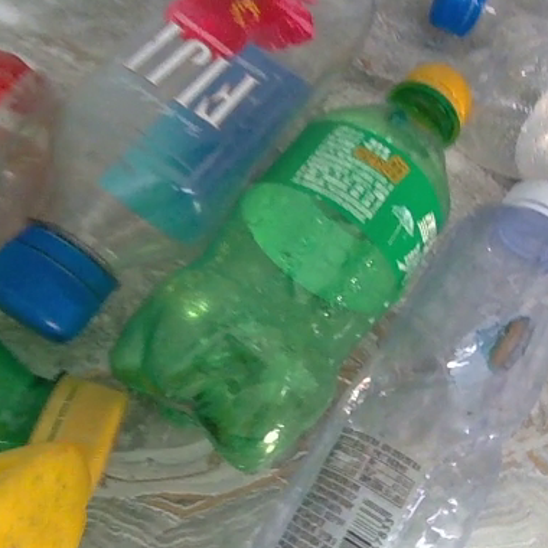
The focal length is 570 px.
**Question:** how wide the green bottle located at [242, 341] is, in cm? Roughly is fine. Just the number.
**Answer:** 5

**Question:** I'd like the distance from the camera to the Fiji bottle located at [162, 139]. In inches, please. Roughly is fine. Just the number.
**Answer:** 6

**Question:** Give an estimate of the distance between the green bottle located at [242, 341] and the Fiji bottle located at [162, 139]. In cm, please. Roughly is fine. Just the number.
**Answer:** 6

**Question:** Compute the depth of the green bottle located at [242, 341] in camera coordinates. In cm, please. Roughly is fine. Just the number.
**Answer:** 15

